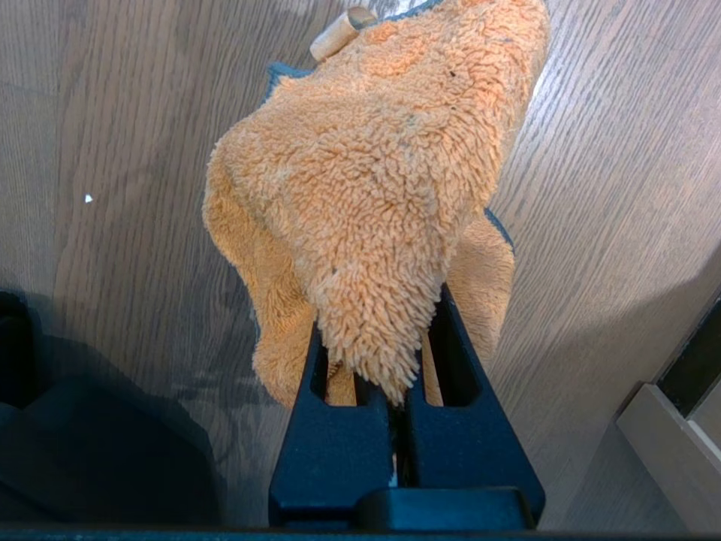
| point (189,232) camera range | 436 millimetres |
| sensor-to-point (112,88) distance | 383 millimetres |
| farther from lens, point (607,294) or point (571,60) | point (607,294) |
